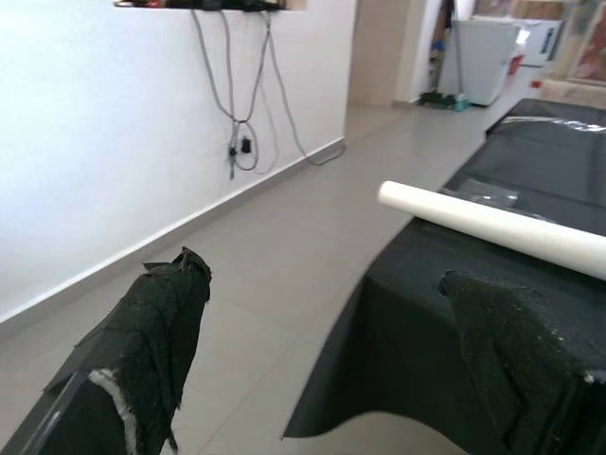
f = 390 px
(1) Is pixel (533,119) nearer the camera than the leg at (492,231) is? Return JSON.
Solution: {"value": false}
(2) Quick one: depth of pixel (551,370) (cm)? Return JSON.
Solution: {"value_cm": 6.3}
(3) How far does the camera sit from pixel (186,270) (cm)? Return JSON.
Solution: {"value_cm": 8.8}
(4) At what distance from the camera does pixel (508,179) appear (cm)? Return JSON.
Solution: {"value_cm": 44.9}
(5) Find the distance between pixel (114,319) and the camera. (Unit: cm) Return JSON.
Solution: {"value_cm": 7.0}
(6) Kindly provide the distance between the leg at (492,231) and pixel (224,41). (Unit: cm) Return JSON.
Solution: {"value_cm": 130.6}
